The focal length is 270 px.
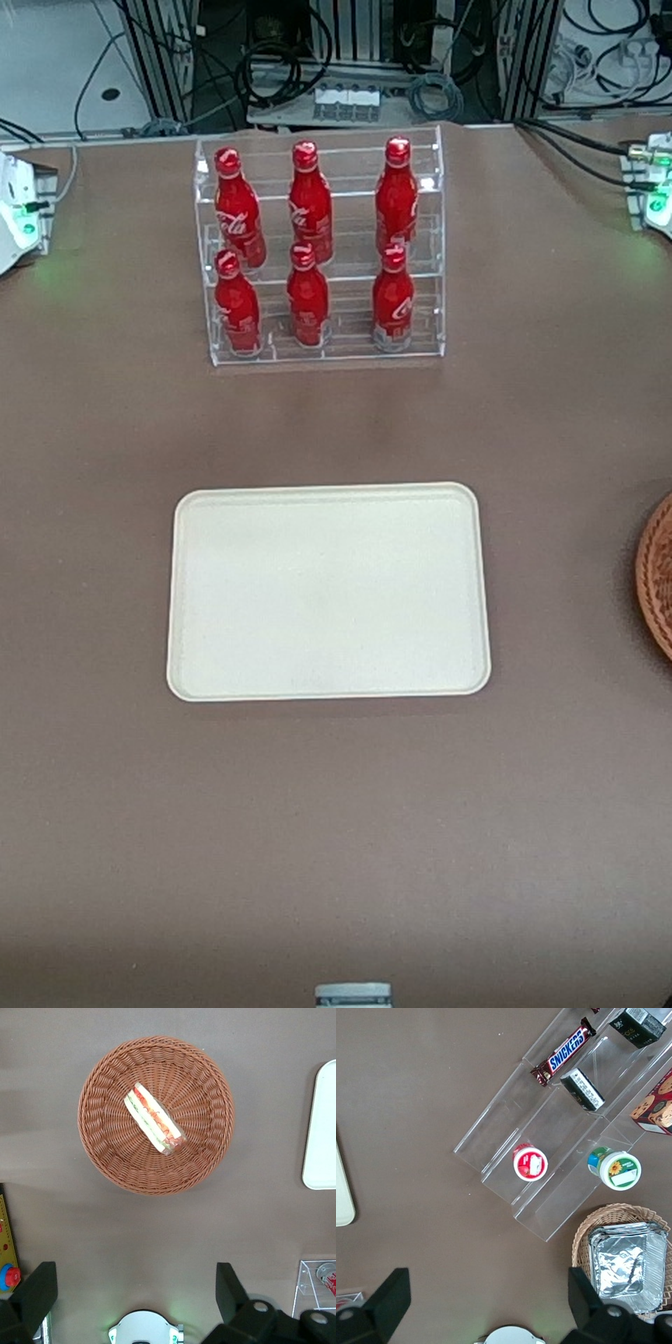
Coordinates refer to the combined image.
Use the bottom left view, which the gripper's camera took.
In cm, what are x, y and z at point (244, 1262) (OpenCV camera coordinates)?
(18.9, 21.2, 67.2)

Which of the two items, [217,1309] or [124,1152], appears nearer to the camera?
[124,1152]

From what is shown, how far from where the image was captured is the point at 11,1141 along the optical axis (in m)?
0.57

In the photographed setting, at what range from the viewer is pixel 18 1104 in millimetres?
546

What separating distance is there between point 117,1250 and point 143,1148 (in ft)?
0.87

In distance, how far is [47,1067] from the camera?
1.731ft

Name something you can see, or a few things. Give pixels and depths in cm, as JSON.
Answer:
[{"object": "round reddish-brown wicker basket", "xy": [108, 1148], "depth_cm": 56.2}, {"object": "sandwich", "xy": [155, 1119], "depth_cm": 46.4}]

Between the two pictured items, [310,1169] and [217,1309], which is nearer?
[310,1169]

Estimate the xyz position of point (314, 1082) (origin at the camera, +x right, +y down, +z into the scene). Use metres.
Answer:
(0.291, -0.187, 0.549)

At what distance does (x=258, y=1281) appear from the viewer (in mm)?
691

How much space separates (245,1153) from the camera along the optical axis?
1.934 ft

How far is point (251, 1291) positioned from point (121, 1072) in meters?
0.61

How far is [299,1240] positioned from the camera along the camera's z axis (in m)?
0.66

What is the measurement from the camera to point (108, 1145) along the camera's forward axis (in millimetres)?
561

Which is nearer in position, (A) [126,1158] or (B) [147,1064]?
(B) [147,1064]

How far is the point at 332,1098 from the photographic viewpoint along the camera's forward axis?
0.56 m

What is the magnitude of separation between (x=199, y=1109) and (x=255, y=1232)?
32.1 centimetres

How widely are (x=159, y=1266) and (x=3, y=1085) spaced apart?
1.740 feet
